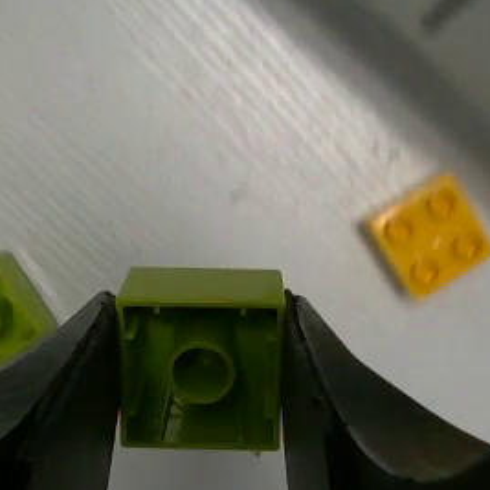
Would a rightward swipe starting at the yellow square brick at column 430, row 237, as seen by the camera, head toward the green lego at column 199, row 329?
no
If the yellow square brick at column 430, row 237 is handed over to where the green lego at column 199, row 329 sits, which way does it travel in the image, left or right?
left
